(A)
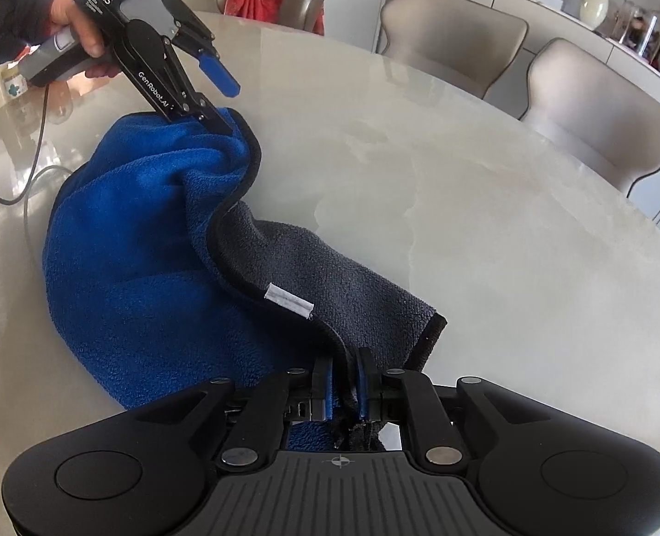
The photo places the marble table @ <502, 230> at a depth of 249mm.
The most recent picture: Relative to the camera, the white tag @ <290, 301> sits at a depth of 140mm.
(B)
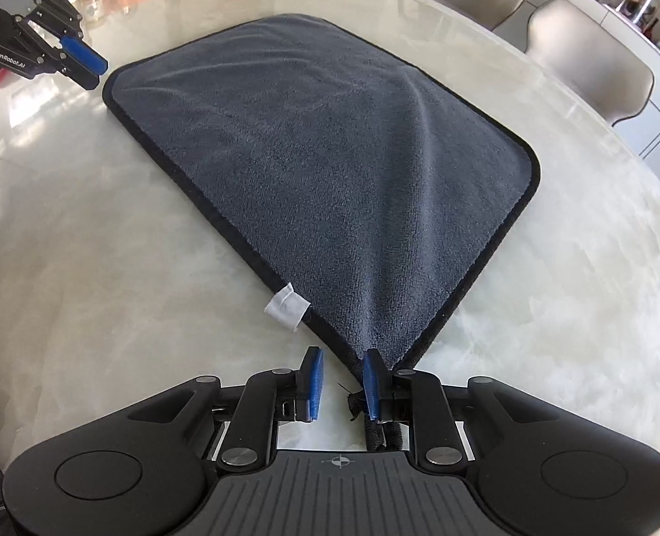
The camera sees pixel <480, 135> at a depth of 305mm.
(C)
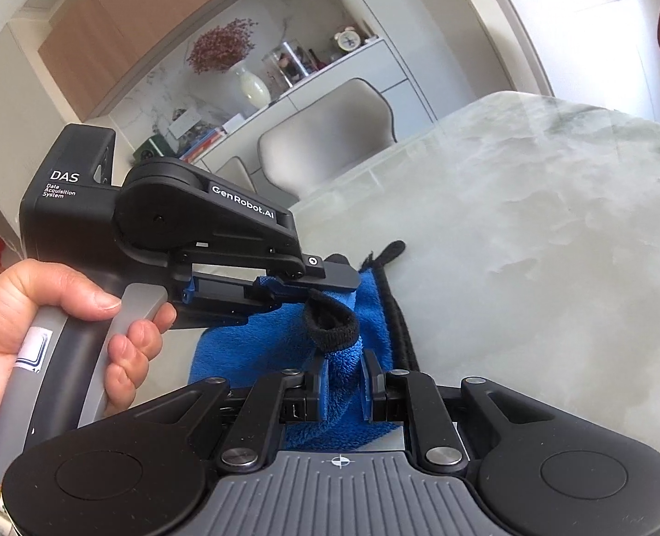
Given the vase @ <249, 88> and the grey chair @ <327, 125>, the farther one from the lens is the vase.
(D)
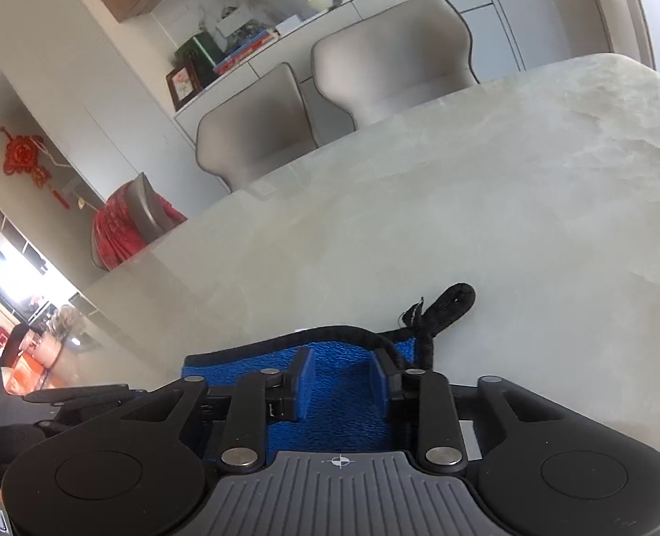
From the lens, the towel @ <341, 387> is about 139mm away.
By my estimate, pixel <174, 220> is 1175mm from the camera.
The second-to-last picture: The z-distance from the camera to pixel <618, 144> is 206mm.
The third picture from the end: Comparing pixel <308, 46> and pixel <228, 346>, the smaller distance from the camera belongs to pixel <228, 346>.
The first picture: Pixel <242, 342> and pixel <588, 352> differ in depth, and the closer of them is pixel <242, 342>.
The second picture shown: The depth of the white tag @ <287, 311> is 192mm.
